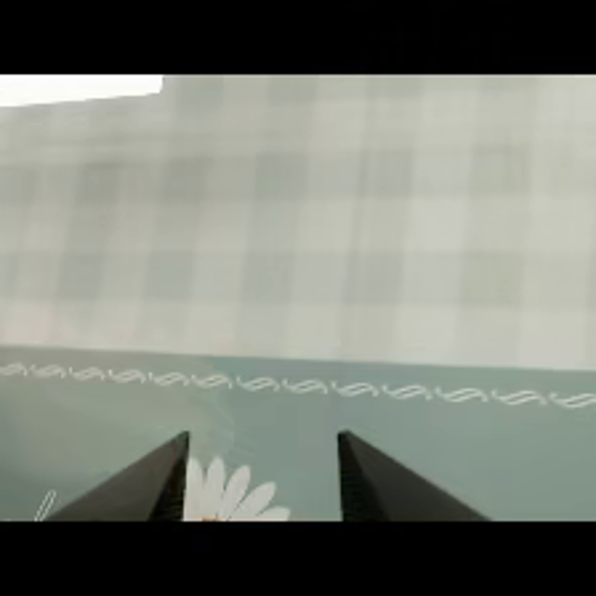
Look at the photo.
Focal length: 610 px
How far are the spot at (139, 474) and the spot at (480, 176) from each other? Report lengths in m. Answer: The spot at (480, 176) lies at a distance from the spot at (139, 474) of about 0.358 metres.
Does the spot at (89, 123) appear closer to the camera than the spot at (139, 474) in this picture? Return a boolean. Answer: False
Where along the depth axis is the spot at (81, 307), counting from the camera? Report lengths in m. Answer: The spot at (81, 307) appears at a camera distance of 0.486 metres.
